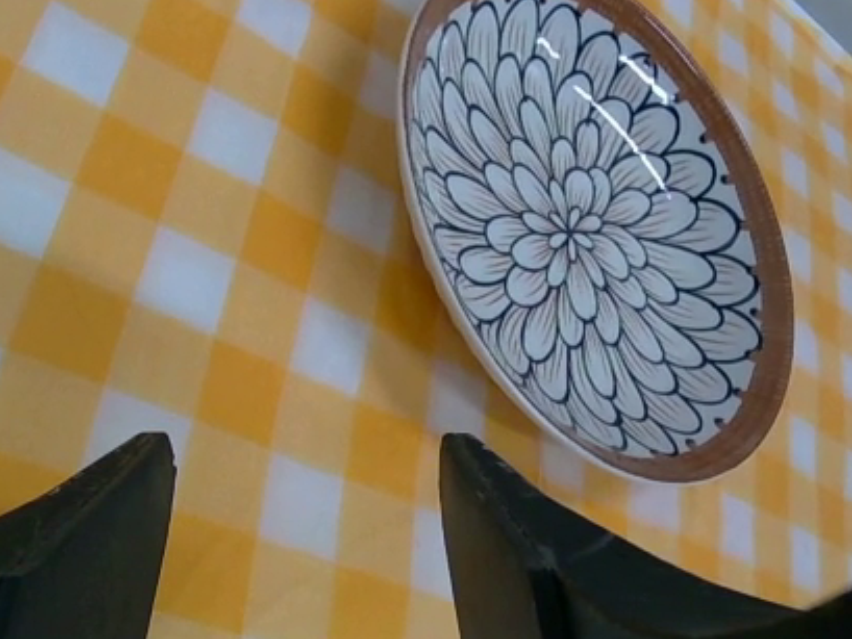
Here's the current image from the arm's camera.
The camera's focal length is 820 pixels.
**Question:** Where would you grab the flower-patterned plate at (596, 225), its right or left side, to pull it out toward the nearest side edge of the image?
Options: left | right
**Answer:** right

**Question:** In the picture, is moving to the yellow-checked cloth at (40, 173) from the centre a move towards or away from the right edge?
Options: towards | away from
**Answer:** away from

